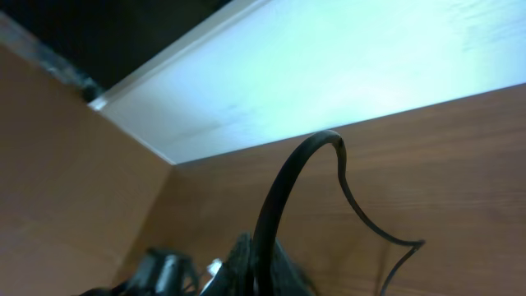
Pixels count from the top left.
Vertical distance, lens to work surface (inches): 19.5
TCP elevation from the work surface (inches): 16.6
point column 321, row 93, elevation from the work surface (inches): 4.7
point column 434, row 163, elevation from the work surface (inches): 0.0
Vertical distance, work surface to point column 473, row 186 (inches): 0.0
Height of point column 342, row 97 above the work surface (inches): 3.5
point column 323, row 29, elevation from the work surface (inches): 10.3
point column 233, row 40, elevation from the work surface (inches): 13.0
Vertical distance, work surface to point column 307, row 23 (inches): 11.3
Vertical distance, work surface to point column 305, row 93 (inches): 5.3
